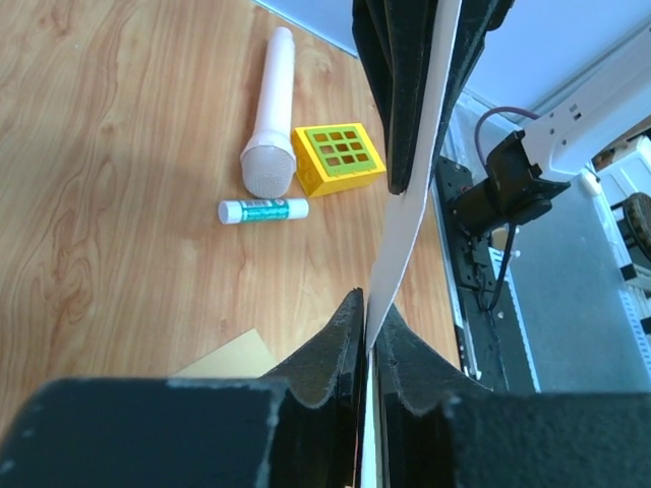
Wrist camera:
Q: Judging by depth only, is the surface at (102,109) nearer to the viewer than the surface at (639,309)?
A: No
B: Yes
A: B
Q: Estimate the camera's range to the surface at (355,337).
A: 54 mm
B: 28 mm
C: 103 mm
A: C
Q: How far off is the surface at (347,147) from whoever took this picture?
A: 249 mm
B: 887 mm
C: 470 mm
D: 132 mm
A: C
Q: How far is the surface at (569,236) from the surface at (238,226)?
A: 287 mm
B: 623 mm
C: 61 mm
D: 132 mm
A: B
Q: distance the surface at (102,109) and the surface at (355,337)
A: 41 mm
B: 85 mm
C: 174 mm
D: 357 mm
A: D
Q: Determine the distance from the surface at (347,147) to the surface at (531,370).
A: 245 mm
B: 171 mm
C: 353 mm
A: C
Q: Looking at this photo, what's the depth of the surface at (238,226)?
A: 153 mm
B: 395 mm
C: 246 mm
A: B
